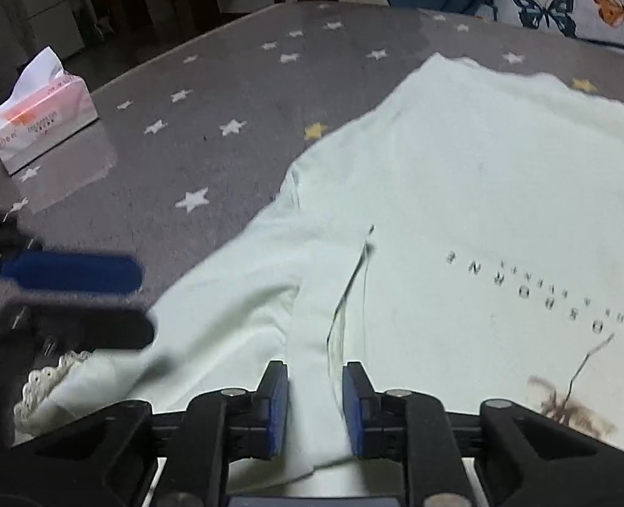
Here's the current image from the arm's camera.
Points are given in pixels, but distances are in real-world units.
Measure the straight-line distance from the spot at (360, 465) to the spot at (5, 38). 473.6 cm
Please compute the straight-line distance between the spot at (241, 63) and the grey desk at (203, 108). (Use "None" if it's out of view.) 11.4 cm
